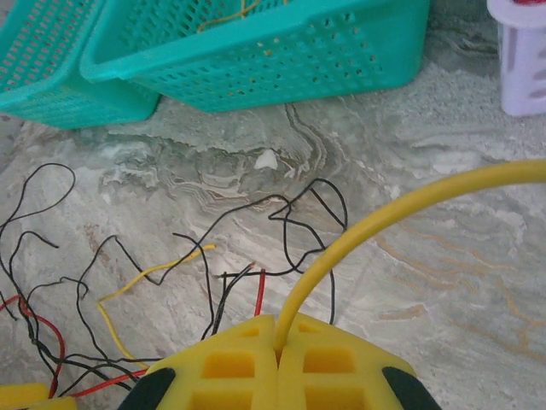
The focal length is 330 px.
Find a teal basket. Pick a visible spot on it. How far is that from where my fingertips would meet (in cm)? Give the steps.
Where the fingertips would meet: at (277, 331), depth ≈ 9.3 cm
Teal basket: at (296, 50), depth ≈ 18.4 cm
Ahead = object depth − fingertip depth = 18.4 − 9.3 = 9.1 cm
Right of the fingertips ≈ 1.1 cm
Down from the fingertips ≈ -12.1 cm
Distance = √(ahead² + right² + down²) = √(9.1² + 1.1² + (-12.1)²) = 15.2 cm
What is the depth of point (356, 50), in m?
0.183
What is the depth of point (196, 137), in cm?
31.9
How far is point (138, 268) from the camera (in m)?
0.291
